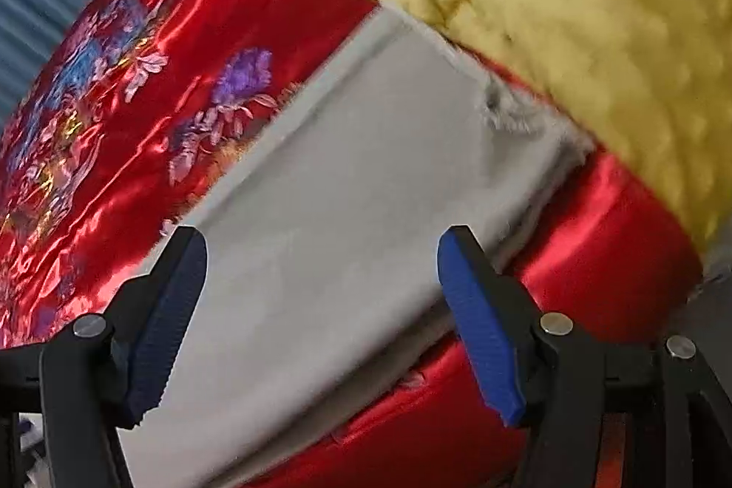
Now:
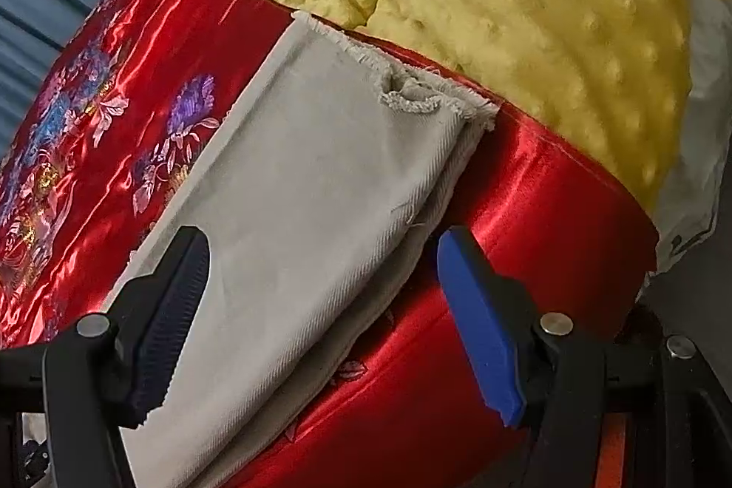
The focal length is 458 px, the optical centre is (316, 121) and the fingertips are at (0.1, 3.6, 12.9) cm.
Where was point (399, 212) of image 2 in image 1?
[489, 229]
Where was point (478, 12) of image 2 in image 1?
[580, 44]
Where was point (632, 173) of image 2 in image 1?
[698, 225]
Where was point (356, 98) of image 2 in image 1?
[446, 105]
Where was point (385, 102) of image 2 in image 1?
[489, 117]
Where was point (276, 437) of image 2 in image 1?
[322, 436]
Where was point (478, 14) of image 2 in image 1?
[579, 45]
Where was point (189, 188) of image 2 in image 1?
[250, 168]
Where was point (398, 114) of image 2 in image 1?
[500, 132]
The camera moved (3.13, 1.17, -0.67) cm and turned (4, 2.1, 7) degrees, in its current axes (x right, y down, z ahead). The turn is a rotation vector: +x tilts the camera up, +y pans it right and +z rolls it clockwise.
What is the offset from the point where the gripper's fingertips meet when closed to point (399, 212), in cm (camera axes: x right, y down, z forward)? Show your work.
Same point in image 1: (489, 229)
Lens distortion: too large to triangulate
Depth: about 16.1 cm
Right of the camera = (x - centre x) * depth / focal length = (399 - 316) * 16.1 / 458 = 2.9 cm
Down from the camera = (y - centre y) * depth / focal length = (212 - 121) * 16.1 / 458 = 3.2 cm
From the fingertips = (right, down, depth) - fingertips = (2.9, 3.2, 16.1) - (0.1, 3.6, 12.9) = (2.8, -0.4, 3.2) cm
Between the fingers? no
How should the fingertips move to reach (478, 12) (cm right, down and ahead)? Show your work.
Same point in image 1: (580, 44)
Lens distortion: too large to triangulate
Depth: about 17.5 cm
Right of the camera: about 6.6 cm
Down from the camera: about -4.4 cm
From the fingertips = (right, down, depth) - fingertips = (6.6, -4.4, 17.5) - (0.1, 3.6, 12.9) = (6.5, -8.0, 4.6) cm
Between the fingers? no
